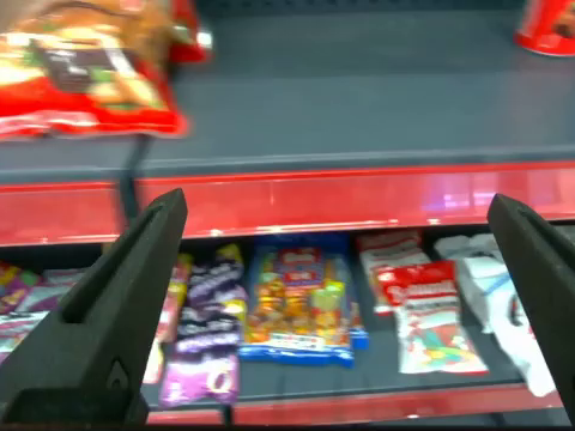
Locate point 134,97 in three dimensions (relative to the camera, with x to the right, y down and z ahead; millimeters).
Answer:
(-102, -79, 272)

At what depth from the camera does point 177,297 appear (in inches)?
24.23

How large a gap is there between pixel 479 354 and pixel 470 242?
0.190 m

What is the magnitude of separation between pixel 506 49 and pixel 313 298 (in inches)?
15.26

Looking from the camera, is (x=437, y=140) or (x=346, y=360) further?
(x=346, y=360)

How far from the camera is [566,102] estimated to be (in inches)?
11.20

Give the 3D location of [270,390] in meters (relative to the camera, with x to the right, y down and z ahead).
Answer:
(-0.022, 0.231, 0.516)

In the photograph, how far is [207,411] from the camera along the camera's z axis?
51.6cm

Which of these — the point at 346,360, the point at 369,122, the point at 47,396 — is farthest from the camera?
the point at 346,360

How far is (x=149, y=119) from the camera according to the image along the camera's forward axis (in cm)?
27.3

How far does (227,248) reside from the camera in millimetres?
675

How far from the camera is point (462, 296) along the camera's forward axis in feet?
1.954

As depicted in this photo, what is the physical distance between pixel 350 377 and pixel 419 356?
0.099 metres

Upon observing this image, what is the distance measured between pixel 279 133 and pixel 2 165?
0.172m

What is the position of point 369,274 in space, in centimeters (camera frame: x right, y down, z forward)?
(13.2, 9.5, 62.3)

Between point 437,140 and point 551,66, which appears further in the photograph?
point 551,66

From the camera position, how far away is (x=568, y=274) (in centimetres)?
9.0

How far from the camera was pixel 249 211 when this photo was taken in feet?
0.805

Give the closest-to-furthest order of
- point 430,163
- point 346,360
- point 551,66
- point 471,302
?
point 430,163 → point 551,66 → point 346,360 → point 471,302

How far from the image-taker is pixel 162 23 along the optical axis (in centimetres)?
30.3

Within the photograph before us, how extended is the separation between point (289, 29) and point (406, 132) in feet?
0.727

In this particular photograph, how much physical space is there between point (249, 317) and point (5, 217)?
357 mm

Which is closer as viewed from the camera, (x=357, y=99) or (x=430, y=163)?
(x=430, y=163)
